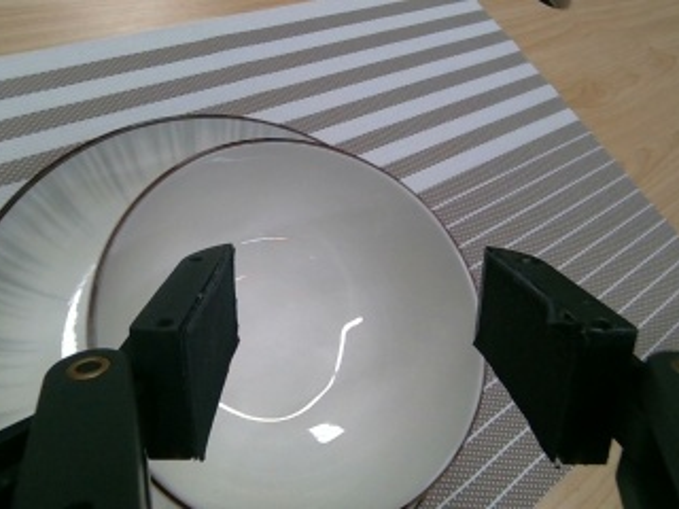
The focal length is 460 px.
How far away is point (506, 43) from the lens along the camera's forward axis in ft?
1.128

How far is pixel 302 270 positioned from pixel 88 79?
0.472 feet

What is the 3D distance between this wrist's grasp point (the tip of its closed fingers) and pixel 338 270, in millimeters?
99

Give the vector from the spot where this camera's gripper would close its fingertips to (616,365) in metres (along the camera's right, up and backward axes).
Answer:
(0.037, -0.009, 0.044)

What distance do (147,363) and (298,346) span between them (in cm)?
13.1

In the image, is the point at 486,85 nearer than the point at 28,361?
No

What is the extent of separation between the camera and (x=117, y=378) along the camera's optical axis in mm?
64

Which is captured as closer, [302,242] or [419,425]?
[419,425]

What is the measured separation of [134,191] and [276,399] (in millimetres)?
105

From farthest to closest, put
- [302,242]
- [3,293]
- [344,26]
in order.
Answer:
[344,26]
[302,242]
[3,293]

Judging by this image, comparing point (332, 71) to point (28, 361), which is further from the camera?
point (332, 71)

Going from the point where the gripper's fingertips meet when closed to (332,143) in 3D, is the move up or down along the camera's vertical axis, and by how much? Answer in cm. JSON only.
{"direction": "up", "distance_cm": 6.9}

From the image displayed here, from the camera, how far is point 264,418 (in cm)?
18.2

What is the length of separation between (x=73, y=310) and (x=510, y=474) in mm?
196

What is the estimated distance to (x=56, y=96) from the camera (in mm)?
213

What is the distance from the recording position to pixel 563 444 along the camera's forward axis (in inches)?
2.93

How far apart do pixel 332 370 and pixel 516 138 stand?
0.662 ft

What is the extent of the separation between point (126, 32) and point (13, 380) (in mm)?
186

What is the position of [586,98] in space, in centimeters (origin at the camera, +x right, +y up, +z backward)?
(18.3, 11.6, -34.8)

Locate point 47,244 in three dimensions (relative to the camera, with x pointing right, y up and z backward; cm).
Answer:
(-10.9, 0.4, -16.7)

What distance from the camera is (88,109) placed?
21.5 centimetres

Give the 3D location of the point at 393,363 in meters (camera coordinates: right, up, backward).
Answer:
(0.023, -0.046, -0.197)

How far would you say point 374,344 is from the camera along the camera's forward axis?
0.203m

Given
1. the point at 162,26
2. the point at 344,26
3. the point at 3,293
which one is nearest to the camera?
the point at 3,293

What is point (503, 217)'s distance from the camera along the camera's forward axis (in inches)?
10.62

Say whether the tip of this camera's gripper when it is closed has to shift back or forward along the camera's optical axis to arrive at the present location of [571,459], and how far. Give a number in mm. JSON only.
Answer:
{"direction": "back", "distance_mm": 39}

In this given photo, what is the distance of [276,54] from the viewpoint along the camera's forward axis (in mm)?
269
